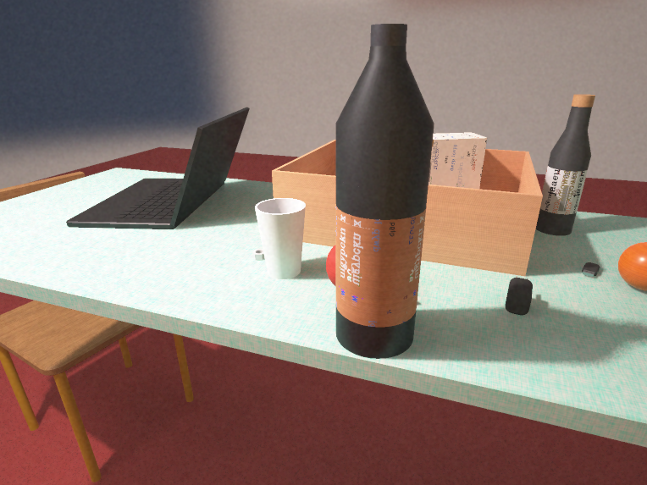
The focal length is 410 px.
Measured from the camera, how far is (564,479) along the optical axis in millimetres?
1266

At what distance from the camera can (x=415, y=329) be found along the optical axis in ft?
1.540

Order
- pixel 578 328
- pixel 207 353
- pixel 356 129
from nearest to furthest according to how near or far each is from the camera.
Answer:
pixel 356 129 < pixel 578 328 < pixel 207 353

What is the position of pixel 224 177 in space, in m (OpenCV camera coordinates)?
(-0.243, -0.161, 1.008)

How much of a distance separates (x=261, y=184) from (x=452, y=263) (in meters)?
0.567

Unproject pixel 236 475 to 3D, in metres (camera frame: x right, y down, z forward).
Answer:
(-0.276, 0.740, 1.299)

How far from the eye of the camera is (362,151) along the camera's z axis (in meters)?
0.342

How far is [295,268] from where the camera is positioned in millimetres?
581

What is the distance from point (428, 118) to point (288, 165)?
39.3 cm

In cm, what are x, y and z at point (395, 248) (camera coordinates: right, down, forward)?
(6.6, 0.5, 37.4)

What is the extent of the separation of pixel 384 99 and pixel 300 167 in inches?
17.10

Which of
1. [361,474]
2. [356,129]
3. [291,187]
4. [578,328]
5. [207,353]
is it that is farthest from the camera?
[207,353]

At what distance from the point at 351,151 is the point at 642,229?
0.674 m

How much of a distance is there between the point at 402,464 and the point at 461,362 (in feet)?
3.584

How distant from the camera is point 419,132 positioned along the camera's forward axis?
33.7cm

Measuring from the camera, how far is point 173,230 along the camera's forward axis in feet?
2.471

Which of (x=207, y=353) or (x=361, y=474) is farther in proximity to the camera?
(x=207, y=353)

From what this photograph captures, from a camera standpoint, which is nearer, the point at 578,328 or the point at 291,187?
the point at 578,328

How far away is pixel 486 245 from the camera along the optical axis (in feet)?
1.915

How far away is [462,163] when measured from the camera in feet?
2.443

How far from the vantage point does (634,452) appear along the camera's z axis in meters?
1.348

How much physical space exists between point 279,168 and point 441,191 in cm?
26.7
